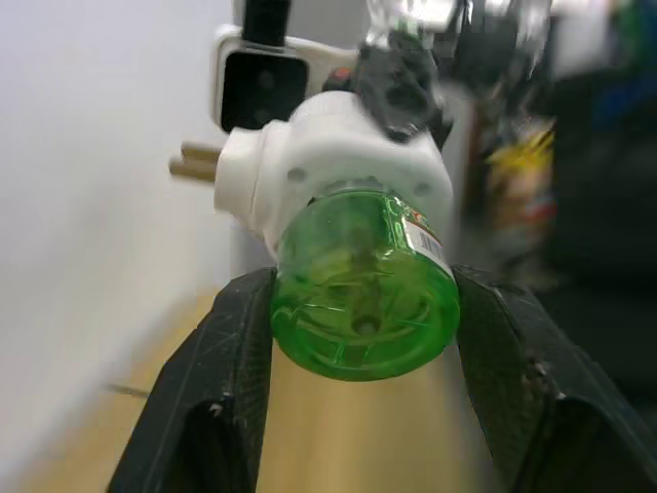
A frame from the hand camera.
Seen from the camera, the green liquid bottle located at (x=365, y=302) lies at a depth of 8.5 centimetres.
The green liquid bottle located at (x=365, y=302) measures 3.8 centimetres across.
